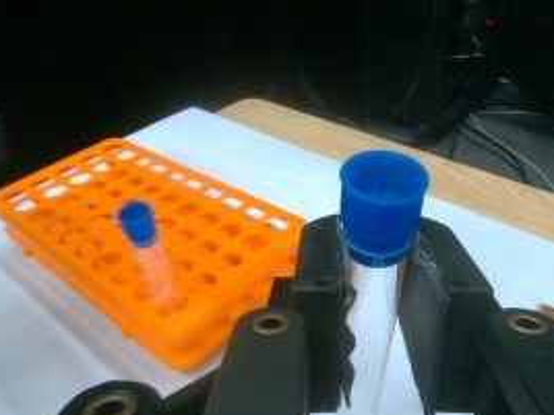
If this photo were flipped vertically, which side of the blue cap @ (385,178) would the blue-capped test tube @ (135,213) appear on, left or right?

left

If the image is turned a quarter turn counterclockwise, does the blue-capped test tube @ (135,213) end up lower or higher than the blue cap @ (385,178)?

lower

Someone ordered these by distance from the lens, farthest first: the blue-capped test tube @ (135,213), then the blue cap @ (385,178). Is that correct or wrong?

correct

